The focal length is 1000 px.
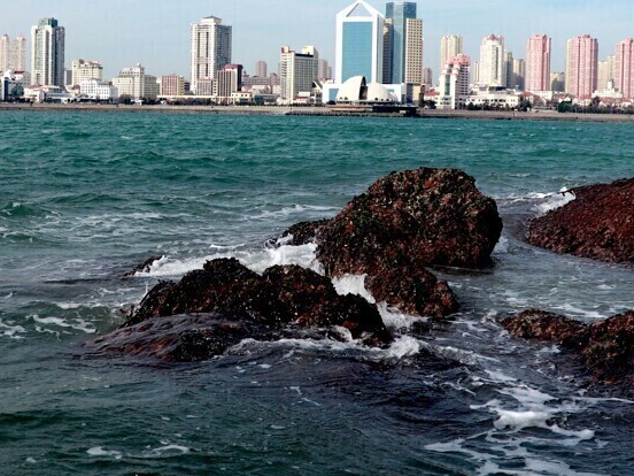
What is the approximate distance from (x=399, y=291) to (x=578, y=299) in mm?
2617

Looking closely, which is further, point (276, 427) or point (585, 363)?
point (585, 363)

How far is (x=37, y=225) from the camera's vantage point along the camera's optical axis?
21.1 metres

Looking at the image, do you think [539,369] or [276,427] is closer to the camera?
[276,427]

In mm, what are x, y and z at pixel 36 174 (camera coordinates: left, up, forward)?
(9817, 2220, 34448)

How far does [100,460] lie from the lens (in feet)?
23.4

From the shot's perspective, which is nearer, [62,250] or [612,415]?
[612,415]

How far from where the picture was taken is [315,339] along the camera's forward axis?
10.4 metres

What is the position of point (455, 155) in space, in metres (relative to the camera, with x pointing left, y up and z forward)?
(-7.35, 4.40, 54.23)

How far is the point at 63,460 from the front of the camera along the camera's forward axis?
7.15m

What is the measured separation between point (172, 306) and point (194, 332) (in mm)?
1136

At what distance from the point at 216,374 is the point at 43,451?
2.25 m

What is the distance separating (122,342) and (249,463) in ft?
12.3

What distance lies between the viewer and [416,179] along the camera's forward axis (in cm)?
1680

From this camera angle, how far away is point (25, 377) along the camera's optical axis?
9.39 meters

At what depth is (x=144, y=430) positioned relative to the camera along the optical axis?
773cm

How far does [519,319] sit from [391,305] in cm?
163

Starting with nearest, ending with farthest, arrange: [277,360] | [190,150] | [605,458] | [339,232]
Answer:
[605,458] → [277,360] → [339,232] → [190,150]

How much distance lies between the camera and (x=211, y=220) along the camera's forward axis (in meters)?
22.7

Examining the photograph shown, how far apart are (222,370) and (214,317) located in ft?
4.70

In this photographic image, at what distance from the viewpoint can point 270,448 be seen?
24.4 feet

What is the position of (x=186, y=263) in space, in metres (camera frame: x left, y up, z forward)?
(2.00, -0.40, 15.29)

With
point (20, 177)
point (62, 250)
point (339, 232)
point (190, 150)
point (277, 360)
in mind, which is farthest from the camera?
point (190, 150)
